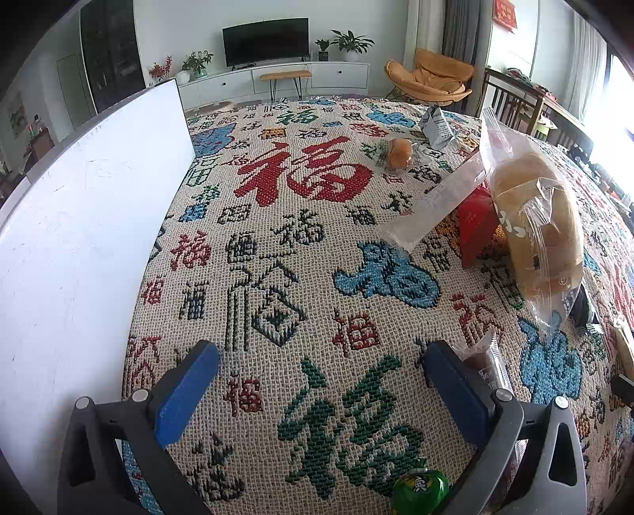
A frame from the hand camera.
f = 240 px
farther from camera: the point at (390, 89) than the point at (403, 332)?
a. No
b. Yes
b.
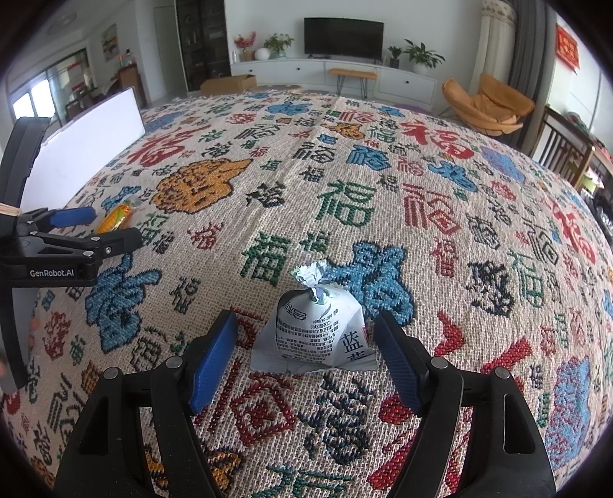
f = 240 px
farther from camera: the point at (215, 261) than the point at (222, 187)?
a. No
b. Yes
a.
